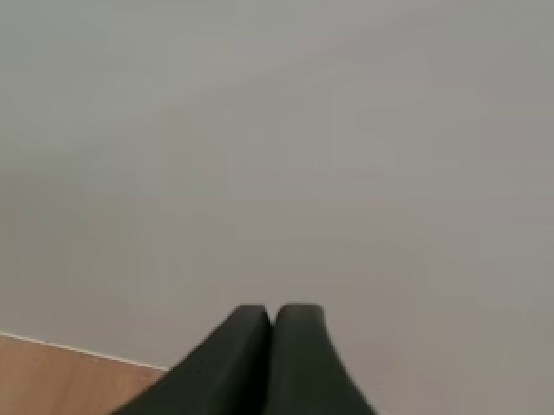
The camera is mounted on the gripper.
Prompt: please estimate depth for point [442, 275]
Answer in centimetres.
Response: I'd say 43.0 cm.

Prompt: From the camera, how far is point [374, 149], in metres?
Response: 0.375 m.

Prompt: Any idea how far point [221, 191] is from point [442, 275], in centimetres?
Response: Around 13.7 cm.

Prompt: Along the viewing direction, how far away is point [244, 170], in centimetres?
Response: Close to 40.5 cm.

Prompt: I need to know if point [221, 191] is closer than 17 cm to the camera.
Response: Nope.

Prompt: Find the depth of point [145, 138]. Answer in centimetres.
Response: About 40.3 cm.

